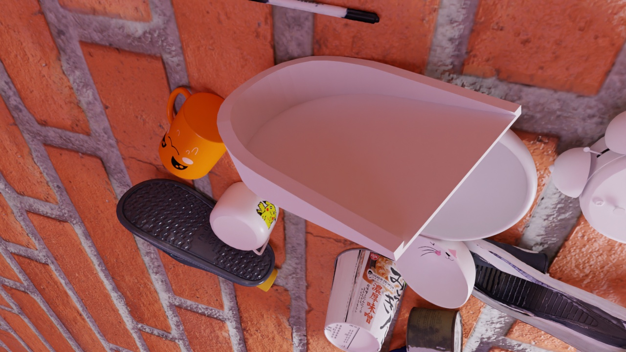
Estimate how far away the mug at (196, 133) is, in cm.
59.9
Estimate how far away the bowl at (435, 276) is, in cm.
59.3
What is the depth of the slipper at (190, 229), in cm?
74.8
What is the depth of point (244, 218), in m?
0.659
